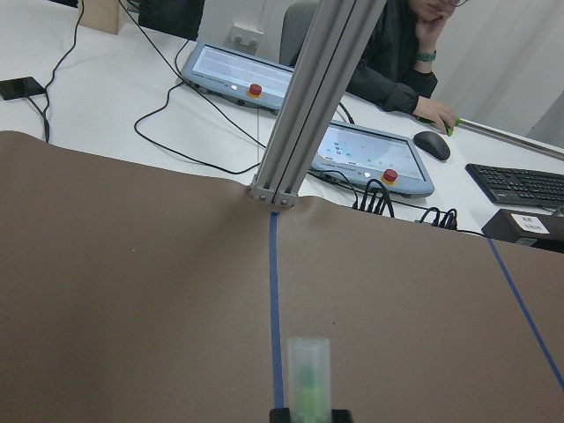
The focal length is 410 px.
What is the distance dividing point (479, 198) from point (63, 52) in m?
1.036

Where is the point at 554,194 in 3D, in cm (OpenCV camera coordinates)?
(75.3, -5.2, 112.5)

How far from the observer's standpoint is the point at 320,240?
58.6cm

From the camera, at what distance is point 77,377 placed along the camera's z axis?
365 mm

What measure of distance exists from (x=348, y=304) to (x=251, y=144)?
1.563 feet

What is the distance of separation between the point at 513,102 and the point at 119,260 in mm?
2311

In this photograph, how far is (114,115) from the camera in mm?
811

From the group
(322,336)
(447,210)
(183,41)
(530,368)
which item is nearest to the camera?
(322,336)

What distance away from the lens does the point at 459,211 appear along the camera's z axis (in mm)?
945

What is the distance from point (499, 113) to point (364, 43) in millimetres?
2138

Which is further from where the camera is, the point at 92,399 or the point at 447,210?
the point at 447,210

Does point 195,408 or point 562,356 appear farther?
point 562,356

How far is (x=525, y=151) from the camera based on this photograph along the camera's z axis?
4.350ft

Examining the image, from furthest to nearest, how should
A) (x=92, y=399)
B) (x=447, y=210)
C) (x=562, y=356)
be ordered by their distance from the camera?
(x=447, y=210) > (x=562, y=356) > (x=92, y=399)

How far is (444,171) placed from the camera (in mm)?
1059

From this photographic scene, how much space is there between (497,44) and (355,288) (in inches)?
86.26

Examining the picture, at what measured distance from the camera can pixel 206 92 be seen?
975 mm

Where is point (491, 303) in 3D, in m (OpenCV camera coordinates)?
(0.310, 0.134, 0.605)

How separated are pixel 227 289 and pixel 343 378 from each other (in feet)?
0.533

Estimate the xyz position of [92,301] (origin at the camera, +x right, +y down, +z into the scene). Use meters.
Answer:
(-0.194, 0.091, 0.419)

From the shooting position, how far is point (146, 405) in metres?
0.367

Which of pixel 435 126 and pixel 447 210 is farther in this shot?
pixel 435 126

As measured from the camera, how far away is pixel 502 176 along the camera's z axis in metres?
1.108
